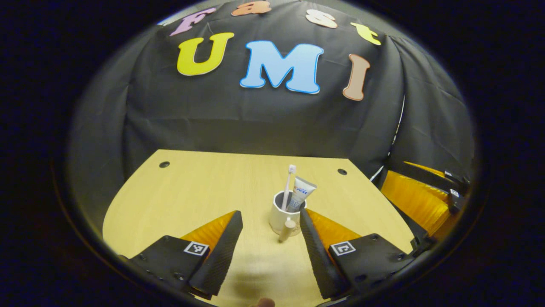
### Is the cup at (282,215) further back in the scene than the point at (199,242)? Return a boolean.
true

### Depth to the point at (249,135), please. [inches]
Roughly 27.3in.

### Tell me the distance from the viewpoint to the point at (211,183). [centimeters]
47.1cm, roughly.

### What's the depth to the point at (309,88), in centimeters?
Maybe 59.1cm.

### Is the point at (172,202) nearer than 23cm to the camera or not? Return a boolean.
false

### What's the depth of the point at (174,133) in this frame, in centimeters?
It's about 61.7cm away.

